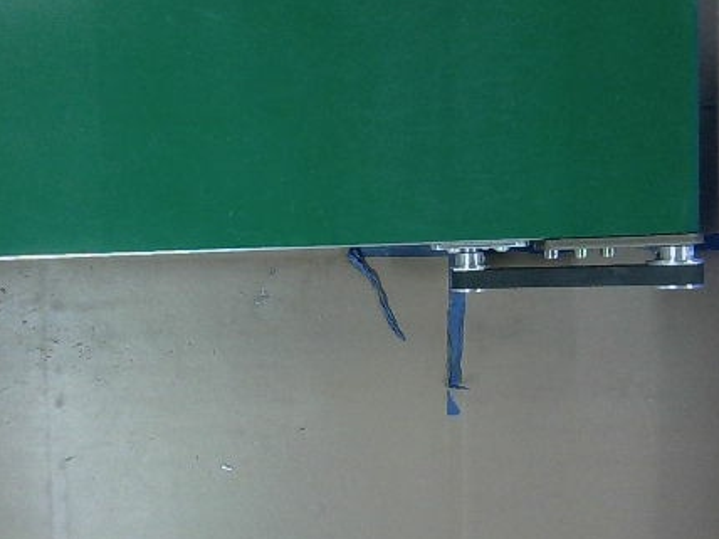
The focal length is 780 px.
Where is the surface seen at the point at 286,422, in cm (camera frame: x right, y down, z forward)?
(-4.5, 9.4, 47.5)

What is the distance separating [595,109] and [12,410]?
1.245 ft

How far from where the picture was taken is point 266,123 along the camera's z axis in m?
0.398

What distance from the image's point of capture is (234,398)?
0.474 m

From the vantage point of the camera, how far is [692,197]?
40.2cm

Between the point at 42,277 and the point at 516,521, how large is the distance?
0.327m

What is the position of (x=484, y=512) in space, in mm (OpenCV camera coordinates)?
(77, 149, 478)

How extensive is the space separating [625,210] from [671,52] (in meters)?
0.080

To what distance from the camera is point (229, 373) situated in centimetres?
47.4

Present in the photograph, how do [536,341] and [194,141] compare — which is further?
[536,341]

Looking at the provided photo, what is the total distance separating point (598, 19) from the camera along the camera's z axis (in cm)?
40.0

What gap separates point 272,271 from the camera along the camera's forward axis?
47.2 centimetres

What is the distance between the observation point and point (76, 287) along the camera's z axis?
18.52 inches

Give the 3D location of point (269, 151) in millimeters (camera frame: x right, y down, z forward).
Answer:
(-46, -60, 398)

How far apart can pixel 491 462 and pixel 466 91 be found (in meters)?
0.222

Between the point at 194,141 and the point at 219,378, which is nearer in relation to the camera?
the point at 194,141

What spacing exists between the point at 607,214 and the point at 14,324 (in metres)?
0.349

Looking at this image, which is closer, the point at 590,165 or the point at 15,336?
the point at 590,165

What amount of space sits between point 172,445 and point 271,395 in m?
0.070

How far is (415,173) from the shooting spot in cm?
40.0

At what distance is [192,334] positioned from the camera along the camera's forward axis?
472 mm
